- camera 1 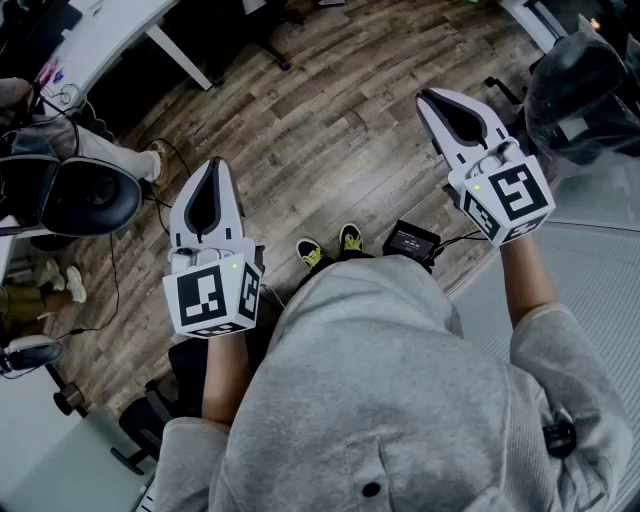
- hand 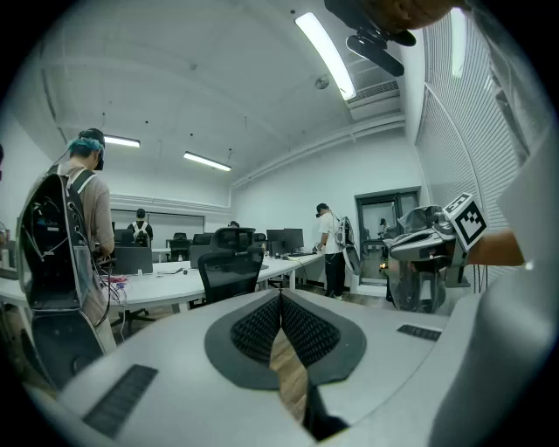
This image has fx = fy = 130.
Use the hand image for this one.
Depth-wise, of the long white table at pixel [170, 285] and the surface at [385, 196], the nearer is the long white table at pixel [170, 285].
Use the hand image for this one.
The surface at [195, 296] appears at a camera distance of 0.72 m.
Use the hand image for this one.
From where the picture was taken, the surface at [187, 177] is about 3.42 m away.
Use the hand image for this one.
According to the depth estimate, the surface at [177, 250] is 2.86 m from the camera.
